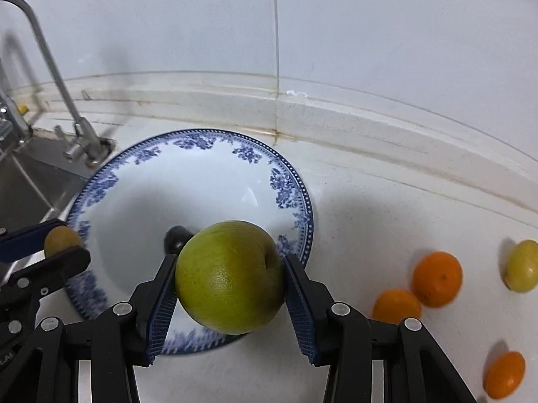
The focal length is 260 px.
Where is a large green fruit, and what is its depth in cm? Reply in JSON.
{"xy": [230, 277], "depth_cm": 8.9}
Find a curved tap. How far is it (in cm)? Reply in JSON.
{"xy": [52, 71], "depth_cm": 20.8}
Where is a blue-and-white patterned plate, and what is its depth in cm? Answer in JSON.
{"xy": [290, 192], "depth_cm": 20.6}
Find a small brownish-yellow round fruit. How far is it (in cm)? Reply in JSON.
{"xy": [60, 240], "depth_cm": 13.4}
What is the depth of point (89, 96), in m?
0.347
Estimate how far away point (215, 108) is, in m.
0.280
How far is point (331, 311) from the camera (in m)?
0.074
